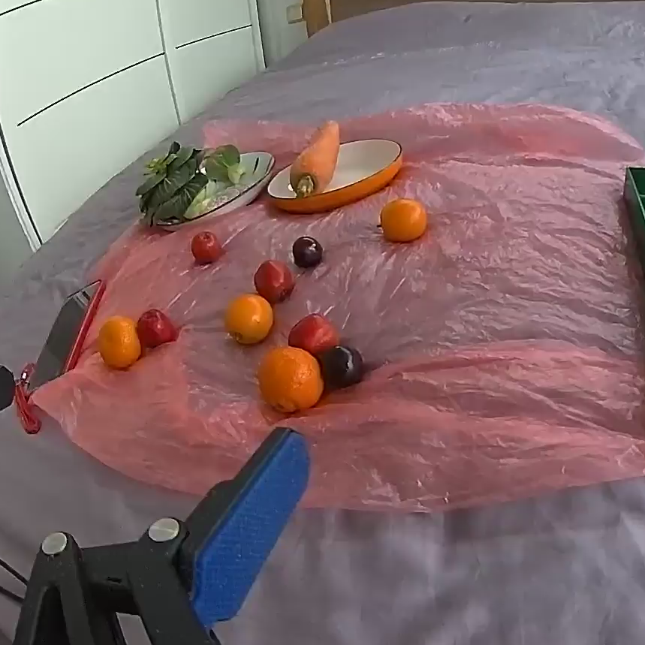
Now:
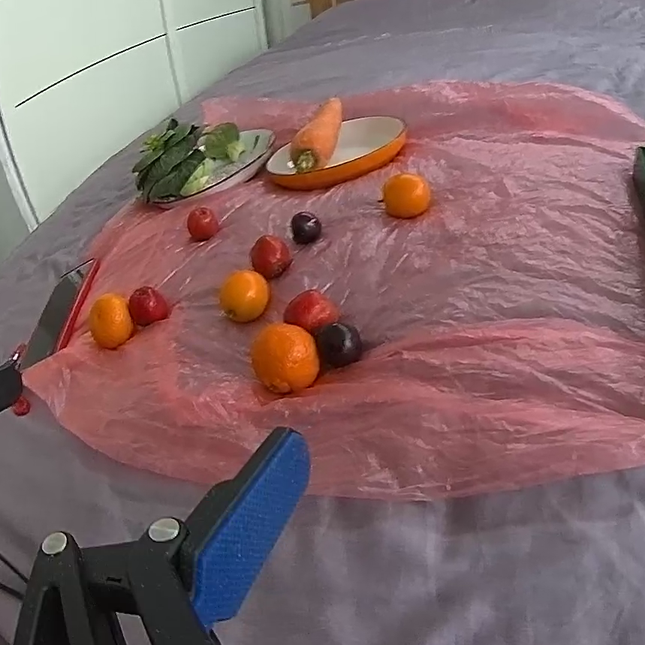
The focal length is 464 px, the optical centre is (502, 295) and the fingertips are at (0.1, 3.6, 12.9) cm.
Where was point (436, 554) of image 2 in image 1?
[436, 563]
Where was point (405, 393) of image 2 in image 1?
[405, 413]
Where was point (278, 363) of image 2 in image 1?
[284, 384]
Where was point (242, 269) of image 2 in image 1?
[247, 293]
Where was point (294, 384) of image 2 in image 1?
[300, 404]
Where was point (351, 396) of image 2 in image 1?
[354, 415]
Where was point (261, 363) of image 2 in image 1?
[268, 384]
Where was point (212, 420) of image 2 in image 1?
[222, 438]
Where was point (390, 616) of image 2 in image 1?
[392, 621]
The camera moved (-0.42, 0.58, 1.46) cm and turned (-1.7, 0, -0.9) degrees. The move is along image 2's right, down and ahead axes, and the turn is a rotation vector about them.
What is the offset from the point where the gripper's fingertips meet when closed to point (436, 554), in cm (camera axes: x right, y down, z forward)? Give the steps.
In image 1: (436, 563)
Lens distortion: too large to triangulate
Depth ≈ 17.4 cm
Right of the camera ≈ -2.8 cm
Down from the camera ≈ 11.0 cm
Offset = (right, down, depth) - fingertips = (-2.8, 11.0, 17.4) - (0.1, 3.6, 12.9) = (-2.9, 7.4, 4.5) cm
Between the fingers? no
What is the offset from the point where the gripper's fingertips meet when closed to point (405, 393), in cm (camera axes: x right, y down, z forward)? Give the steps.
In image 1: (405, 413)
Lens distortion: small
Without the rotation = (405, 413) rotated by (1.7, 0, 0.9) degrees = (404, 397)
Parallax in y = 397 - 393 = 4 px, too small to triangulate
Depth ≈ 23.1 cm
Right of the camera ≈ -5.0 cm
Down from the camera ≈ 5.0 cm
Offset = (right, down, depth) - fingertips = (-5.0, 5.0, 23.1) - (0.1, 3.6, 12.9) = (-5.1, 1.4, 10.2) cm
Between the fingers? no
